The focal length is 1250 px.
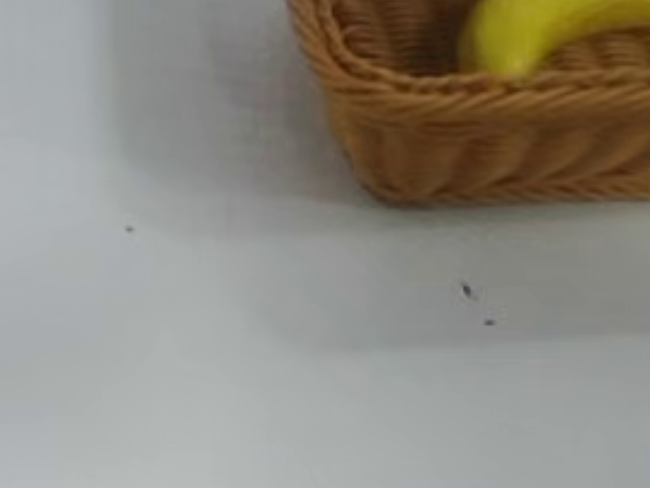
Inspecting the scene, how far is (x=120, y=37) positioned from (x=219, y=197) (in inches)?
3.76

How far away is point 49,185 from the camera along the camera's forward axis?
1.464 ft

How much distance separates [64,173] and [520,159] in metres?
0.161

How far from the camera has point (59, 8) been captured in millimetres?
511

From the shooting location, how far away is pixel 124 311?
1.352 feet

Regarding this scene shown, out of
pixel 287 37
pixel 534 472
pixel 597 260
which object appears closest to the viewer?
pixel 534 472

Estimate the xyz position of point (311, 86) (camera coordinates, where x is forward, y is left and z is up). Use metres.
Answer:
(0.491, 0.005, 0.061)

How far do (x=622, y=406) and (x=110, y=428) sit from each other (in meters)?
0.163

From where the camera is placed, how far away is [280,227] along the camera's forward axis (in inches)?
17.37

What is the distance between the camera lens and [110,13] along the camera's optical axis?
1.678 ft

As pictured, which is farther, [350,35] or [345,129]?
[350,35]

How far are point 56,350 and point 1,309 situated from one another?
2.6cm

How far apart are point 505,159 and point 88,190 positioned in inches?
5.78

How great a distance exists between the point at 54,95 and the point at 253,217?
9.6cm

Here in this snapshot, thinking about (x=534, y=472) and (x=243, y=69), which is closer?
(x=534, y=472)

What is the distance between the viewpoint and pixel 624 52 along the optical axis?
49.2cm

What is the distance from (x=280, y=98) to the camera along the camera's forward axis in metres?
0.484

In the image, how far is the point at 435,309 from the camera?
42.3 cm

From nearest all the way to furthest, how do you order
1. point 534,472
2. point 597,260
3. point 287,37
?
point 534,472 → point 597,260 → point 287,37

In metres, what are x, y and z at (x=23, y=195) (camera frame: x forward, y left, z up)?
(0.441, 0.107, 0.017)

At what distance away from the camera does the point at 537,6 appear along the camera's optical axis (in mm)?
462

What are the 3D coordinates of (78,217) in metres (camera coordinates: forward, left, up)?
(0.437, 0.086, 0.009)
